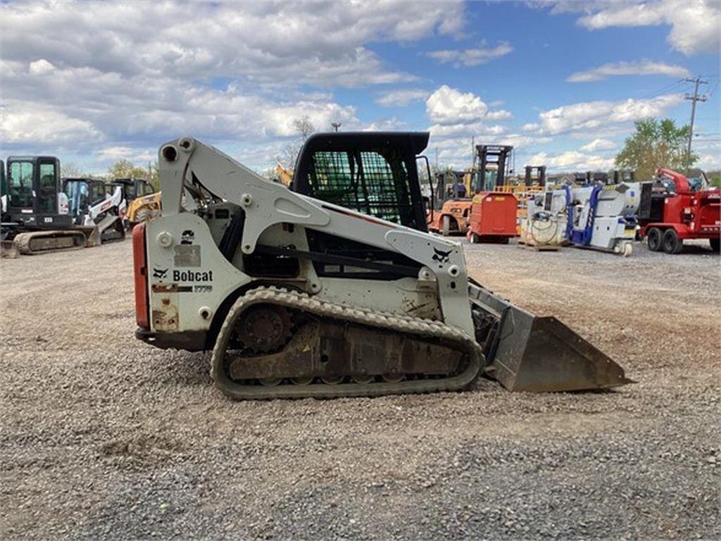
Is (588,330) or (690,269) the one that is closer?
(588,330)

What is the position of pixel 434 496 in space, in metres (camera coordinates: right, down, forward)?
(0.37, 1.14, 3.01)

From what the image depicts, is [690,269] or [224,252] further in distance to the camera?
[690,269]

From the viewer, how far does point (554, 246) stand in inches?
663

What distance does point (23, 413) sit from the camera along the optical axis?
4074 millimetres

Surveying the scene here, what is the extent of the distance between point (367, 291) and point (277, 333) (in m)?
0.79

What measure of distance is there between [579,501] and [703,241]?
66.0 feet

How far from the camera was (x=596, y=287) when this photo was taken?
9.89 metres

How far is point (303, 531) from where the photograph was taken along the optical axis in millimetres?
2727

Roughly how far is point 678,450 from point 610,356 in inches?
86.8

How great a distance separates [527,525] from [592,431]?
4.07 feet

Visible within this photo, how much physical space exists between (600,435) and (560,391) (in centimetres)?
74

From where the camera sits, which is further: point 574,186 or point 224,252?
point 574,186

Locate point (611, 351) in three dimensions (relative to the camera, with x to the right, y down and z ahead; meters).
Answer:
(2.46, 0.79, 5.82)

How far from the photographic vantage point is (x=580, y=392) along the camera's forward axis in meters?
4.47

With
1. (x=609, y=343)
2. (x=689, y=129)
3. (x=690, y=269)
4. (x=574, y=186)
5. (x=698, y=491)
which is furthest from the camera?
(x=689, y=129)

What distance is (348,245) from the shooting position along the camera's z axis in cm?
470

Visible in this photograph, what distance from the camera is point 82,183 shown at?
67.6 feet

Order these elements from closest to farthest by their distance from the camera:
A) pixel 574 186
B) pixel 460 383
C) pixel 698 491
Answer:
1. pixel 698 491
2. pixel 460 383
3. pixel 574 186

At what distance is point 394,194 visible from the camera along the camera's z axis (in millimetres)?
5156

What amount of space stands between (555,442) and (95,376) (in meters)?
3.61

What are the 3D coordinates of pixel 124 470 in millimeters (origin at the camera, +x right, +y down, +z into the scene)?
(-1299, 1101, 3275)

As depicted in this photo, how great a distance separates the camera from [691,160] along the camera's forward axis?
54.4 metres
